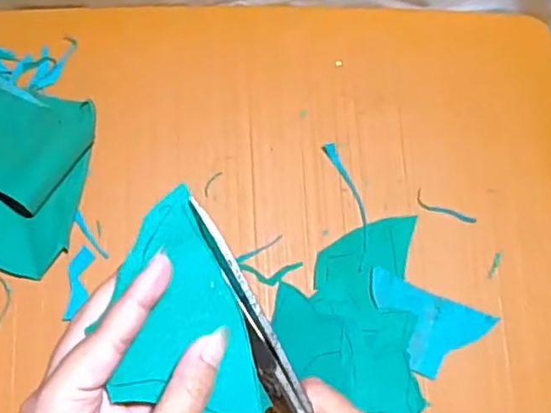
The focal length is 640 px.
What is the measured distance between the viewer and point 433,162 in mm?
600

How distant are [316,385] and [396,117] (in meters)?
0.357

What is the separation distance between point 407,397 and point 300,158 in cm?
22.6

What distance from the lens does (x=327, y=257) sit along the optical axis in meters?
0.558

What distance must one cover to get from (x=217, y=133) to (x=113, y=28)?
0.484 ft

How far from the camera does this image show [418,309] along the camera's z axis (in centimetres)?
54.9

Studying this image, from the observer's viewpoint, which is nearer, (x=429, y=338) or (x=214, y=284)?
(x=214, y=284)

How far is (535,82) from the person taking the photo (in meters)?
0.632

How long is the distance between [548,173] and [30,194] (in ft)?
1.508

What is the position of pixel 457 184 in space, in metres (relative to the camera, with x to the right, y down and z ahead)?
(0.161, -0.018, 0.597)

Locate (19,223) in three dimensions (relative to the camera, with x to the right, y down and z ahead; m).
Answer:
(-0.220, 0.016, 0.531)

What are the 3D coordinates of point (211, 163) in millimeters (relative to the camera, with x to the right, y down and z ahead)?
(-59, -37, 576)

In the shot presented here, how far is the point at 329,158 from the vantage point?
1.936ft

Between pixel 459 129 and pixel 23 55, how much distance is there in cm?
40.9

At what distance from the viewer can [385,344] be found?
1.697 ft

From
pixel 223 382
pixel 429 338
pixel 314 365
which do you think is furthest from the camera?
pixel 429 338

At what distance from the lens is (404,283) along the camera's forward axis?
21.91 inches

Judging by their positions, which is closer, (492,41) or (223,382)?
(223,382)

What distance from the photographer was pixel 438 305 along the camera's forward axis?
553 millimetres

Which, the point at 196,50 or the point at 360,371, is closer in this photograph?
the point at 360,371

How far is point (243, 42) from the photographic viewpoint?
2.071ft

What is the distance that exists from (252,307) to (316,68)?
15.85 inches

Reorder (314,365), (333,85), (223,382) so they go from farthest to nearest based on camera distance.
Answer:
(333,85)
(314,365)
(223,382)
